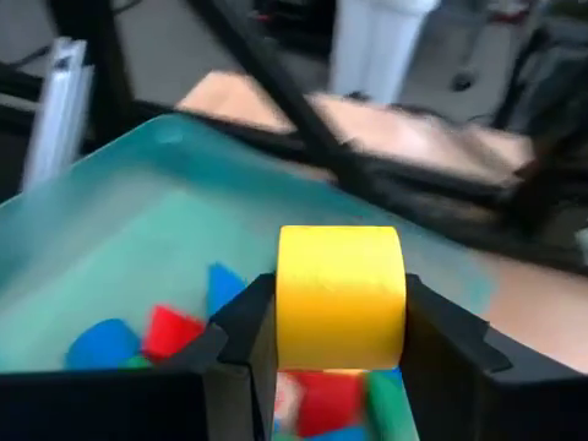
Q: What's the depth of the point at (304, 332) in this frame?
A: 9 cm.
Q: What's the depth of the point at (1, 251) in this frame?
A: 23 cm.
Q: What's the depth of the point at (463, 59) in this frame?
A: 235 cm.
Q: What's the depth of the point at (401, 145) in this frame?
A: 41 cm.
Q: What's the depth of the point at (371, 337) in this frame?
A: 9 cm.
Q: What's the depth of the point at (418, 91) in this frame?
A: 206 cm.
